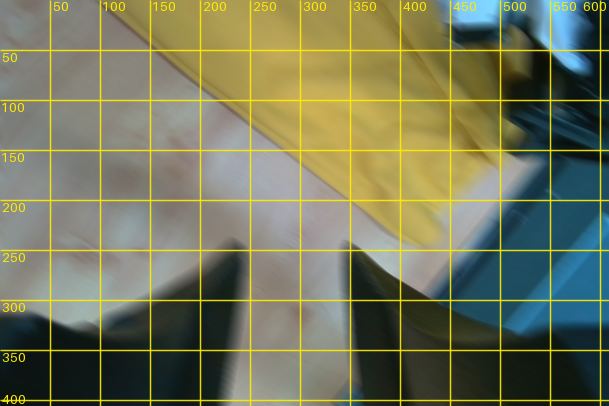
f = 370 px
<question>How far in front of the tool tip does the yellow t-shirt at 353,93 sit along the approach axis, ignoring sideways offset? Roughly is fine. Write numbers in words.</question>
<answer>fourteen centimetres</answer>
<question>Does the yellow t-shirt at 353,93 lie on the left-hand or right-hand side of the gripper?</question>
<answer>right</answer>
